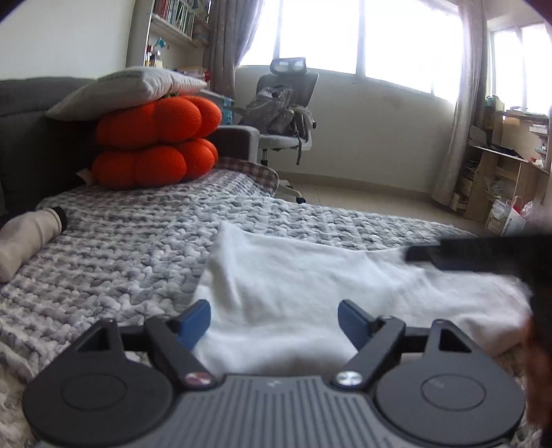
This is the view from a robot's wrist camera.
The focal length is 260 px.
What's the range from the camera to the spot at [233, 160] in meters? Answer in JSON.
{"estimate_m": 0.80}
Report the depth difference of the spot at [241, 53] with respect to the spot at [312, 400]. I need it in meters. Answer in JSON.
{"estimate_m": 1.69}
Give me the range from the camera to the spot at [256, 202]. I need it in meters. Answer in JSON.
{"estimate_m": 0.42}
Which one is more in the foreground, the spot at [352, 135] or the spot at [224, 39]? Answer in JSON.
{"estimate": "spot at [224, 39]"}
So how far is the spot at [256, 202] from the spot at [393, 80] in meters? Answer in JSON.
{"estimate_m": 2.33}
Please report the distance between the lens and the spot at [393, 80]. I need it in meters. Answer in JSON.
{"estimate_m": 1.86}
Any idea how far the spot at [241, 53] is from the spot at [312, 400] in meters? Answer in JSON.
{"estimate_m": 2.37}
